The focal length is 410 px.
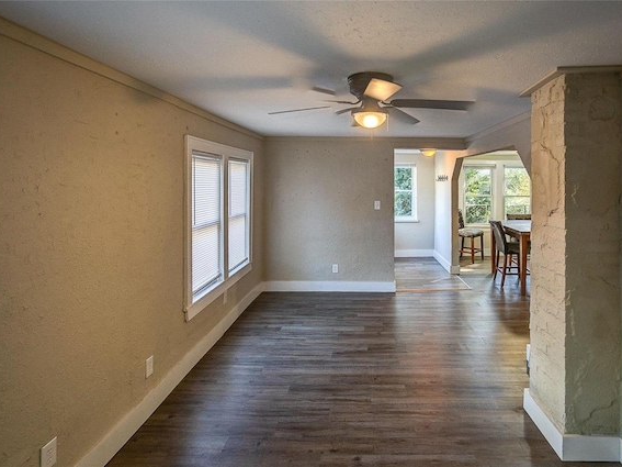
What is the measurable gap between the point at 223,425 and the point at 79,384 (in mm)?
909

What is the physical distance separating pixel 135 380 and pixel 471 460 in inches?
79.3

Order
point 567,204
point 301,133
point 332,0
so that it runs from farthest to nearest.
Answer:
point 301,133 → point 567,204 → point 332,0

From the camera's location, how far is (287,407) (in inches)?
110

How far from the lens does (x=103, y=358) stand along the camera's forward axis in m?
2.25

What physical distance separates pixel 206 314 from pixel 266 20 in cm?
280

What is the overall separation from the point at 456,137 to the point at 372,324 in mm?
2905

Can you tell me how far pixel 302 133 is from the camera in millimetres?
5273

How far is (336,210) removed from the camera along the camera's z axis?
5810mm

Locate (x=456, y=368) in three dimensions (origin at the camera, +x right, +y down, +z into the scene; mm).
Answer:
(1193, 1103, 3338)

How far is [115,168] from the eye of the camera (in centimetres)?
234

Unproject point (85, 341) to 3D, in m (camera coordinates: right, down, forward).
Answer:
(-1.14, 0.54, 2.10)

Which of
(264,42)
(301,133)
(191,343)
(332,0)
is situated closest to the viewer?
(332,0)

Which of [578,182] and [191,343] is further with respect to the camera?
[191,343]

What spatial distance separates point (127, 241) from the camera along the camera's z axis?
8.12ft

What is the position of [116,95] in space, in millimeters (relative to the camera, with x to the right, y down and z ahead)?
(-1092, -778, 2339)

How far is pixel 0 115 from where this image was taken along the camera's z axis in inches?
62.6

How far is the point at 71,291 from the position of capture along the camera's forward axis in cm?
200

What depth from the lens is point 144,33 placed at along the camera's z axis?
176 centimetres

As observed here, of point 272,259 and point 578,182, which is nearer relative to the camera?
point 578,182

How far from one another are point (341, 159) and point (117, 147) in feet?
12.3

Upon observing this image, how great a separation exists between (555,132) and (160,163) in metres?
2.48

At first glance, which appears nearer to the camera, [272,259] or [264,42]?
[264,42]
